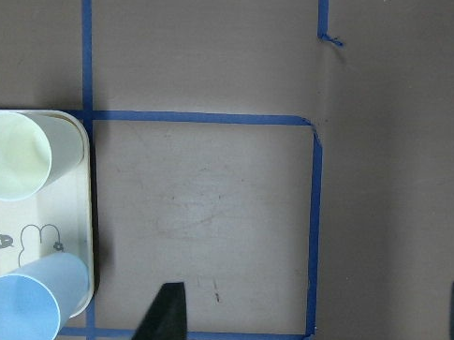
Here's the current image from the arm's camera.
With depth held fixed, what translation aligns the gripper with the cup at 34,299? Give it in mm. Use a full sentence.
Depth aside, aligning with the cup at 34,299 needs a move of 278 millimeters left and 145 millimeters down.
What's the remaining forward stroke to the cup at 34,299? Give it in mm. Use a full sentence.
For the fingertips to be even with the cup at 34,299, the arm must advance 271 millimeters.
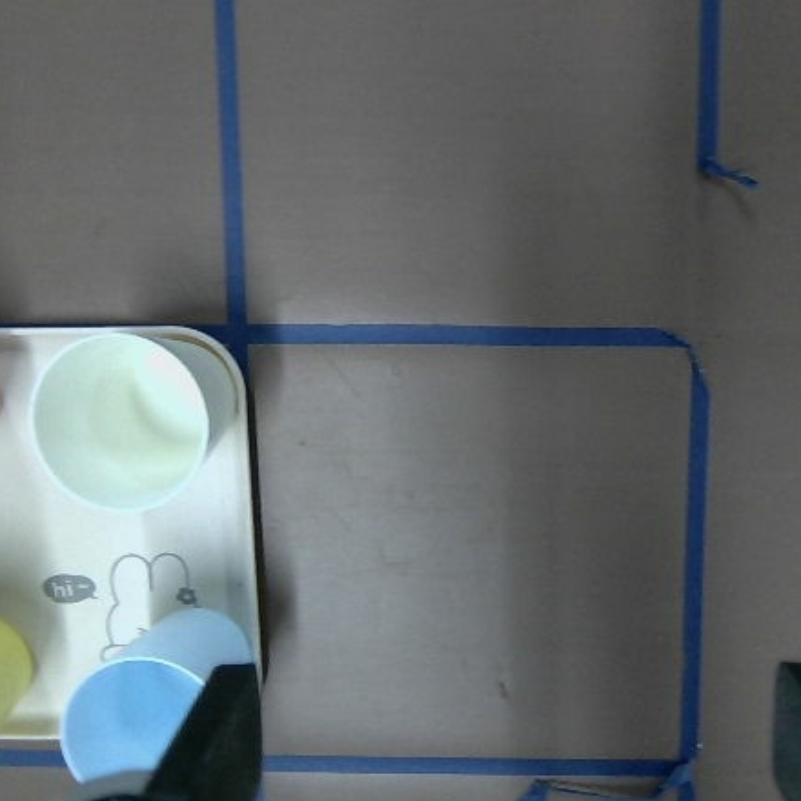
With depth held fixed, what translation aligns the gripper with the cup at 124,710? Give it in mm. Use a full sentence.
Depth aside, aligning with the cup at 124,710 needs a move of 181 millimeters left and 138 millimeters down.
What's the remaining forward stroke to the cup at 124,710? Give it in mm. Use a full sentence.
For the fingertips to be even with the cup at 124,710, the arm must advance 244 millimeters.
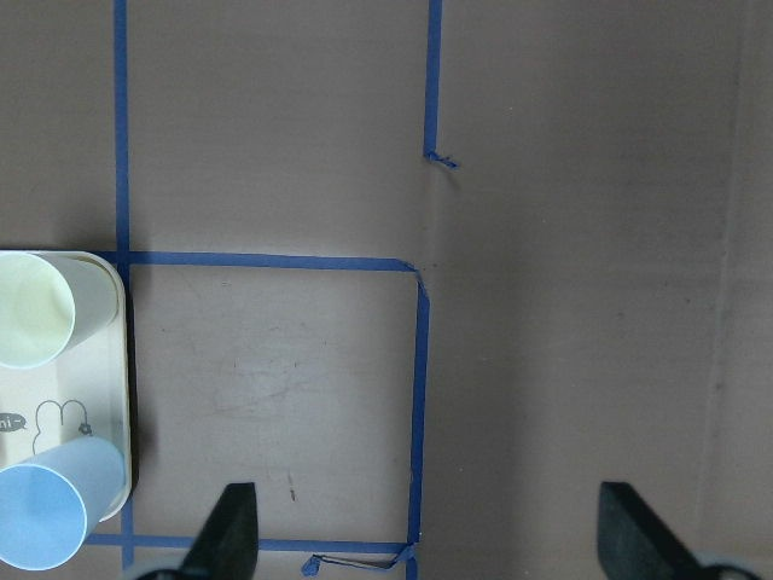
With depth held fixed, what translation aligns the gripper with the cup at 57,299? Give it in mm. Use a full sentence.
Depth aside, aligning with the cup at 57,299 needs a move of 281 millimeters left and 19 millimeters up.
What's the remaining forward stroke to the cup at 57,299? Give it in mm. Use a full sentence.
For the fingertips to be even with the cup at 57,299, the arm must advance 289 millimeters.
